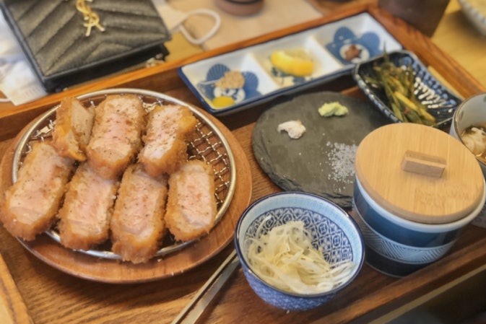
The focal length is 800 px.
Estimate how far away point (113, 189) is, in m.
0.67
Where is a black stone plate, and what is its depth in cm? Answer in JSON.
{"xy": [315, 145], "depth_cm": 76.5}
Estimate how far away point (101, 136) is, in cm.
68.7
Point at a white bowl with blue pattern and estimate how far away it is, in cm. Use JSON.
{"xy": [323, 236], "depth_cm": 65.1}
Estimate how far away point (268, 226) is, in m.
0.65
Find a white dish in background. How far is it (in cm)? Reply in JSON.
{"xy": [273, 77], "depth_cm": 85.8}
